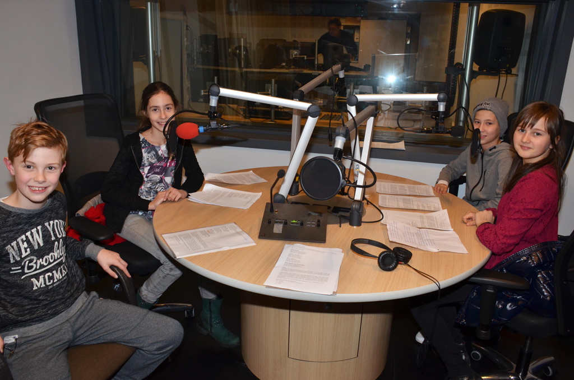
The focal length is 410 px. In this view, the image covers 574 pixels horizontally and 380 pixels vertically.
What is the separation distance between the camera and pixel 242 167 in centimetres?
303

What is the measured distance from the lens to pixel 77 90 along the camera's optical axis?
3.03m

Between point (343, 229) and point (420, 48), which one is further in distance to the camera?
point (420, 48)

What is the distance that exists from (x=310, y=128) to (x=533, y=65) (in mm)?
2148

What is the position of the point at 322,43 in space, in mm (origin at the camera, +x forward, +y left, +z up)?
(2932, -249, 1038)

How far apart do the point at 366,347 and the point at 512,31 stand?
2.31m

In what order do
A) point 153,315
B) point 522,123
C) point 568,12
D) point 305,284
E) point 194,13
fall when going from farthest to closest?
point 194,13 > point 568,12 > point 522,123 > point 153,315 > point 305,284

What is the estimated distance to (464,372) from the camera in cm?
161

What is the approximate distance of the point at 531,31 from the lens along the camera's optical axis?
8.88 feet

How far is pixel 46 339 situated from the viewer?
1.18m

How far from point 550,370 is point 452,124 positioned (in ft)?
5.59

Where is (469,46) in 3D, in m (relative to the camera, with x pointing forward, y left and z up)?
(2.80, -1.24, 0.98)

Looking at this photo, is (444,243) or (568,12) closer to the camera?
(444,243)

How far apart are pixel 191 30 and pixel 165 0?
28cm

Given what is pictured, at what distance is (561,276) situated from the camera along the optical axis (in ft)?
4.40

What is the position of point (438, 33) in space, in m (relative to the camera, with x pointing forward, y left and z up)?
(2.80, -1.03, 1.06)

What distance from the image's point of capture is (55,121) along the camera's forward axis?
69.6 inches

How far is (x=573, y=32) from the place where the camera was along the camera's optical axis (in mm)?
2498

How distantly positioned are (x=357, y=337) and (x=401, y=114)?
1.85m

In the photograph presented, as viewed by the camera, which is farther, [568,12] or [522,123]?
[568,12]

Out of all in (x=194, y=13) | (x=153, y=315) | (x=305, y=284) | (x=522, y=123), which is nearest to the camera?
(x=305, y=284)

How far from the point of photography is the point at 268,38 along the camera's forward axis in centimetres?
299

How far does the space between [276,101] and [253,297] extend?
30.3 inches
